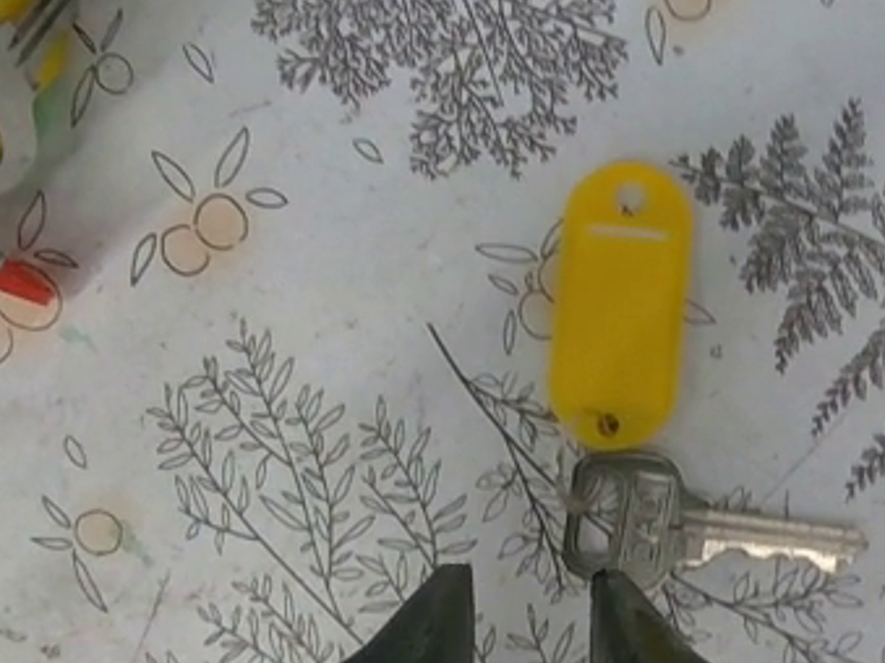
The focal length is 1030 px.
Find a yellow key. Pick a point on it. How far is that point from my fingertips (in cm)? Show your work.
Where the fingertips would meet: pixel (529, 596), depth ~ 14.9 cm
Yellow key: pixel (625, 241), depth ~ 17.4 cm
Forward = object depth - fingertip depth = 17.4 - 14.9 = 2.5 cm
Right of the fingertips ~ 1.6 cm
Down from the fingertips ~ -5.7 cm
Straight-line distance = sqrt(forward**2 + right**2 + down**2) = sqrt(2.5**2 + 1.6**2 + (-5.7)**2) = 6.4 cm
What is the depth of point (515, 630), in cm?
18.0
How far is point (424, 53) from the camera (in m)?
0.175
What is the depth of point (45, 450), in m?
0.178
